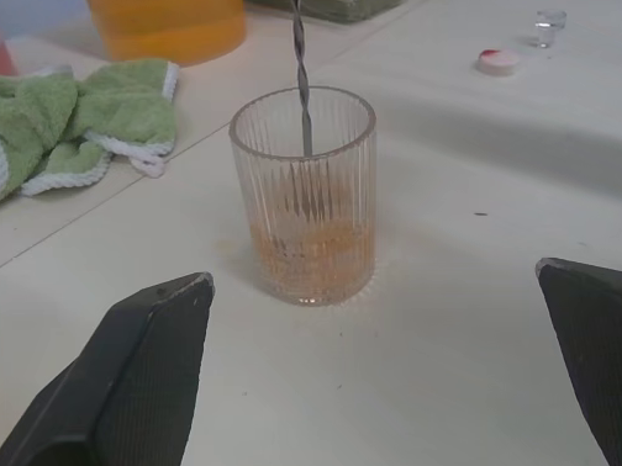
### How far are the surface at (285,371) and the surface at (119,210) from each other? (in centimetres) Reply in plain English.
roughly 18.2 cm

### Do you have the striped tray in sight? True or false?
false

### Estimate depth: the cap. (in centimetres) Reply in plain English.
43.9 cm.

